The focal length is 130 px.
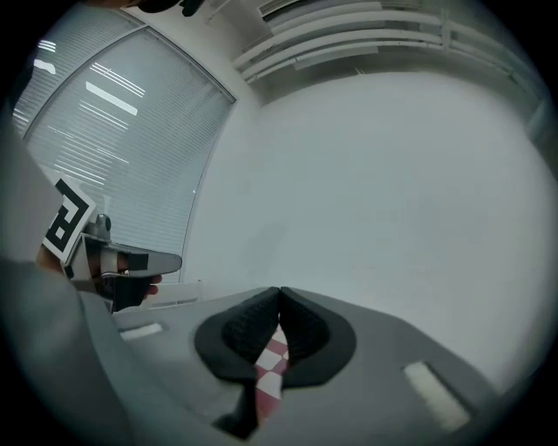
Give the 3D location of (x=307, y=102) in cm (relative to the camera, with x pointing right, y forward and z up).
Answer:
(22.2, 84.3, 99.3)

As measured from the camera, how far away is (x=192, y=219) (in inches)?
27.45

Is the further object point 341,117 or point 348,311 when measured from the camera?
point 341,117

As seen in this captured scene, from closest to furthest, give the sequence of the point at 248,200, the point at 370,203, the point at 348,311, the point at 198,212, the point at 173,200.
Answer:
the point at 348,311
the point at 370,203
the point at 173,200
the point at 198,212
the point at 248,200

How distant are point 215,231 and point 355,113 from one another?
1194 millimetres

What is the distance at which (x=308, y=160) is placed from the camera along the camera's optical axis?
708mm

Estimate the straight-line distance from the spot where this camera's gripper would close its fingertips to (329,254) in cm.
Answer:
50.2

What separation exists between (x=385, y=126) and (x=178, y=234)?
1314 millimetres

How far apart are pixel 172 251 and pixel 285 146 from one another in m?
0.95

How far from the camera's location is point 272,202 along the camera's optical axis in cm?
76.0

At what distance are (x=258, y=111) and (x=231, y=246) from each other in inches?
53.88

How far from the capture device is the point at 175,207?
621mm

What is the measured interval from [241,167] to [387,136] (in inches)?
39.44

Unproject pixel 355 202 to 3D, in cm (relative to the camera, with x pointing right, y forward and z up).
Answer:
(33.6, 54.0, 9.3)

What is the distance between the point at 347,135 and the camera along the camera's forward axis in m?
0.62

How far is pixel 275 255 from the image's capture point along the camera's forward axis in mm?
676

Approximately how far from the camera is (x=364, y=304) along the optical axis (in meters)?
0.43

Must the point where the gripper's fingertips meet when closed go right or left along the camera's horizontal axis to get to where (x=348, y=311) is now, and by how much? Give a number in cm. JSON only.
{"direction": "right", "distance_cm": 4.6}

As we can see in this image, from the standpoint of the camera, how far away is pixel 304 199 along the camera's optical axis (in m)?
0.67

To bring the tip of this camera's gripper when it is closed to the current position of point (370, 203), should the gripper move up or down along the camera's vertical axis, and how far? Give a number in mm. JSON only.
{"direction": "up", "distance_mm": 139}

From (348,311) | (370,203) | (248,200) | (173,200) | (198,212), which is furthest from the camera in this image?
(248,200)

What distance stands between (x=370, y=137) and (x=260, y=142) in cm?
79.3

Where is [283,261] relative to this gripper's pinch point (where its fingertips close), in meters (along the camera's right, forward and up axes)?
(0.025, 0.541, -0.142)

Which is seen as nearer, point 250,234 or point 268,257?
point 268,257

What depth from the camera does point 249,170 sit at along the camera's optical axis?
0.94m

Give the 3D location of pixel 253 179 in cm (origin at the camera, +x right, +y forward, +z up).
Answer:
(-19.0, 89.2, 31.2)

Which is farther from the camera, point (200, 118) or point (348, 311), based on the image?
point (200, 118)
